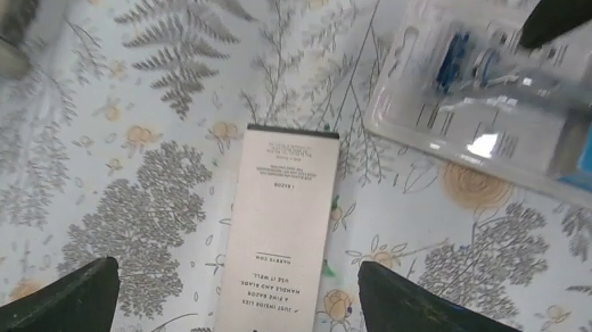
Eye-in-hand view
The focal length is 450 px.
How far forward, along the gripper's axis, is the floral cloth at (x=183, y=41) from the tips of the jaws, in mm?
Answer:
About 207 mm
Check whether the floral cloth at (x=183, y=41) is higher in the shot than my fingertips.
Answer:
Yes
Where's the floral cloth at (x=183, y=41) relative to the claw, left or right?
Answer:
Left
